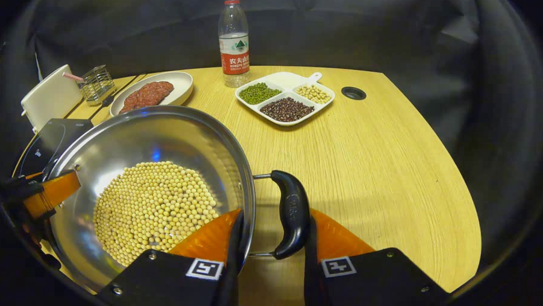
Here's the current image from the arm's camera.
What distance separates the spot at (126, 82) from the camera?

about 47 centimetres

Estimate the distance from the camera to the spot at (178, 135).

about 22 centimetres

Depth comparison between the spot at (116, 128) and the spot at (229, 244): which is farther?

the spot at (116, 128)

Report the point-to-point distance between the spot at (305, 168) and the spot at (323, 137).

about 7 centimetres

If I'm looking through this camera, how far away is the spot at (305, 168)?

about 25 centimetres

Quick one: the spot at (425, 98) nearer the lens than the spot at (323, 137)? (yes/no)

no

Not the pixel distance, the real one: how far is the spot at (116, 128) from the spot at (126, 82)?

about 43 centimetres

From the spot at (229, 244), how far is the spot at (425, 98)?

about 67 centimetres

